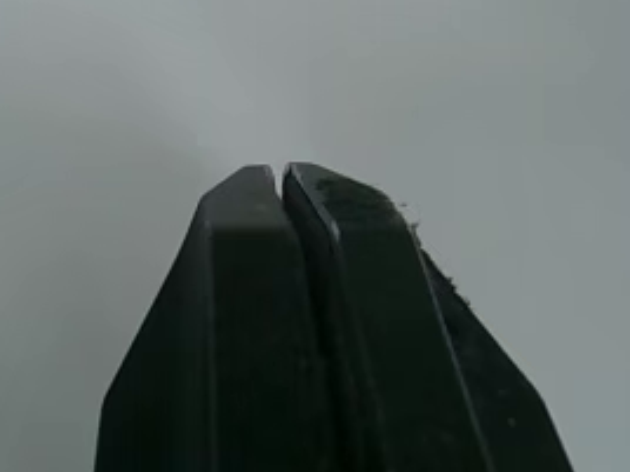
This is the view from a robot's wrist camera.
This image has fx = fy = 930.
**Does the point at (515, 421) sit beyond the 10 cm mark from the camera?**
no

